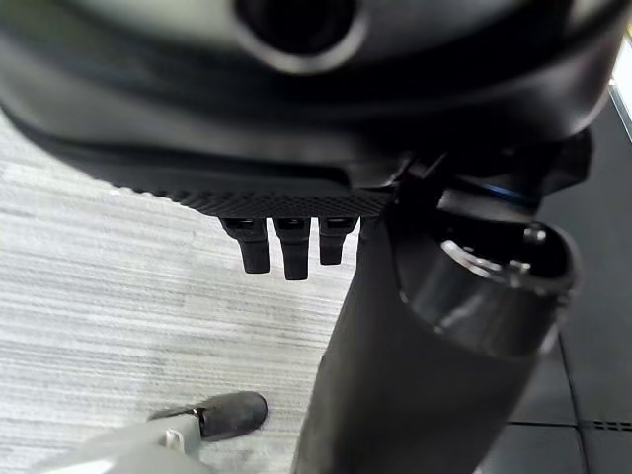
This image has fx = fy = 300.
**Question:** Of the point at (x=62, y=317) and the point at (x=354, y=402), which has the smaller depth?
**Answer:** point at (x=354, y=402)

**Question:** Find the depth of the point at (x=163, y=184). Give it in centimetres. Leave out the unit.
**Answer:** 7.1

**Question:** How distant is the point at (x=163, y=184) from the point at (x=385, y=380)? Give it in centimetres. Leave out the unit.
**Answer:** 7.0

